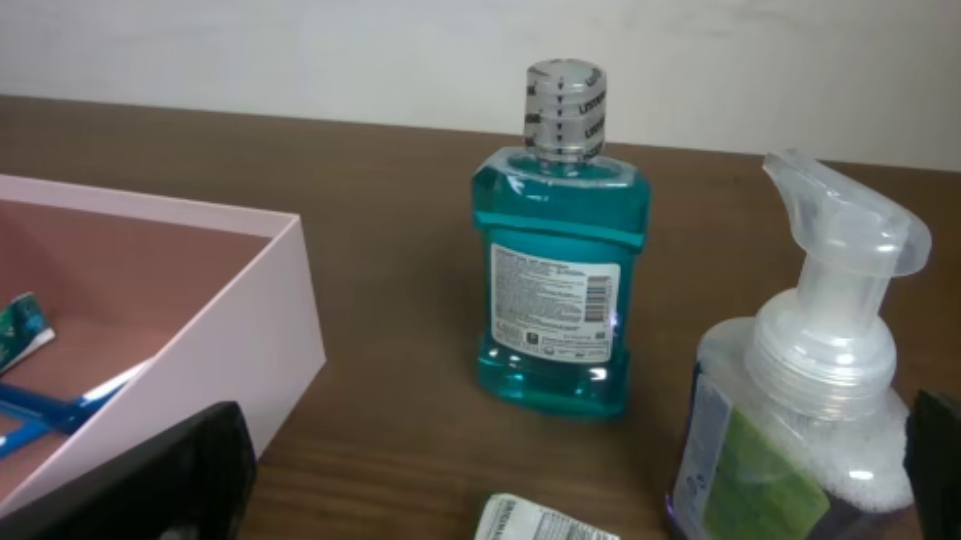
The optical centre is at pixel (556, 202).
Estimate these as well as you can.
From the spot where the gripper fingertips meet, where is the teal bottle? I want three numbers in mm, along the camera axes x right, y down, z forward.
Answer: (1, -37, 162)
from the fingertips to the toothpaste tube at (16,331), what's the x, y, z offset in mm? axes are x right, y down, z forward.
Answer: (-280, 32, 231)
